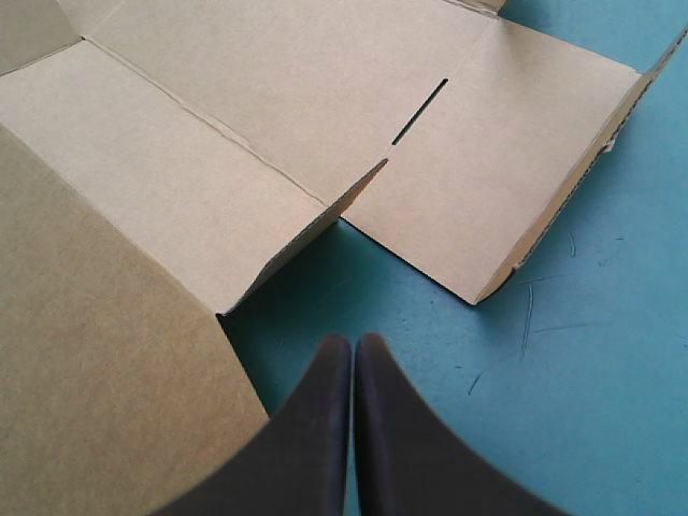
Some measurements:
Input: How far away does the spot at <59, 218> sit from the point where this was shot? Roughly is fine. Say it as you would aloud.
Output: thirty-four centimetres
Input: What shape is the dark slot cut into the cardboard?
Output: Long, thin and straight
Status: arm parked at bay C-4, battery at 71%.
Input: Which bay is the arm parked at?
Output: Bay C-4
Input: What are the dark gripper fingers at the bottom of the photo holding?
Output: Nothing
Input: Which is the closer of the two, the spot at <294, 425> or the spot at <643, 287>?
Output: the spot at <294, 425>
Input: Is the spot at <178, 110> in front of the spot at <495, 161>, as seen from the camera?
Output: no
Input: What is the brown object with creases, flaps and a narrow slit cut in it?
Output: It is a piece of cardboard, which looks like an unfolded box.
